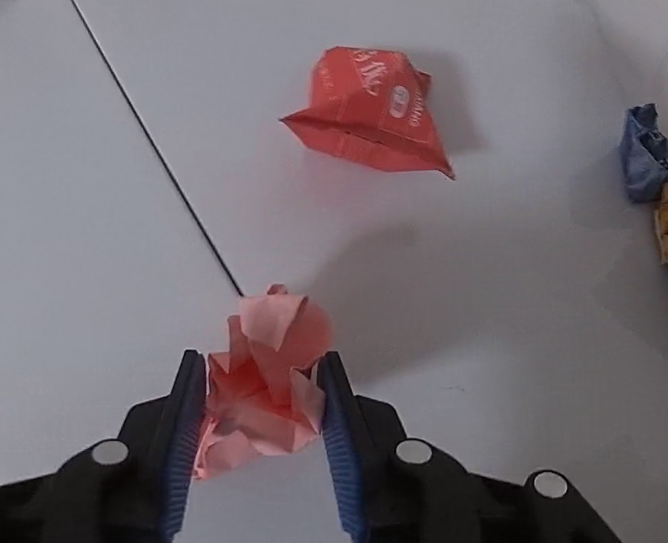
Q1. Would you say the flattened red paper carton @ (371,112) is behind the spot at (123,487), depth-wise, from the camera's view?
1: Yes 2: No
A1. 1

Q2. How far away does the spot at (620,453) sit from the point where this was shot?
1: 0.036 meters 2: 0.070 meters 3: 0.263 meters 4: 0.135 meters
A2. 4

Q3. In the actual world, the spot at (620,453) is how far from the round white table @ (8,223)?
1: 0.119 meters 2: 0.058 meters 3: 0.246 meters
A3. 3

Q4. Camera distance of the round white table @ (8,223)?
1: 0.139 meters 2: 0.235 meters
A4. 1

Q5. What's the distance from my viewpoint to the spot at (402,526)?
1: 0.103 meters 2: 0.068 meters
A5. 2

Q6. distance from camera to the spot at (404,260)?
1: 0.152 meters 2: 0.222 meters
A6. 1

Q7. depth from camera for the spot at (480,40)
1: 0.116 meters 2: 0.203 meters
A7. 2

